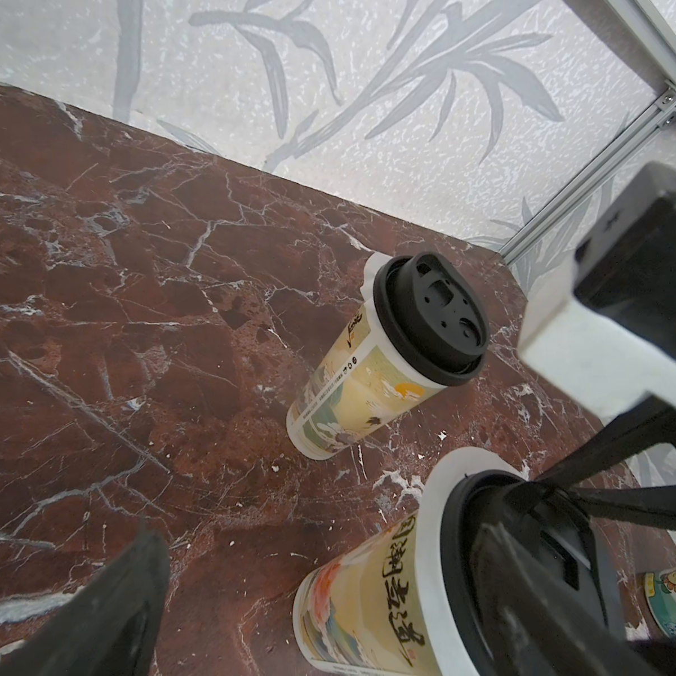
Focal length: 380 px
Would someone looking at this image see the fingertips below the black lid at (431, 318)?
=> Yes.
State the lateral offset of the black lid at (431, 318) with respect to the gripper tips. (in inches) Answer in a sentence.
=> To line the gripper up with the black lid at (431, 318), it needs to move 2.5 in right.
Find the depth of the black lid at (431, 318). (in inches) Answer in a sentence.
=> The black lid at (431, 318) is at a depth of 8.7 in.
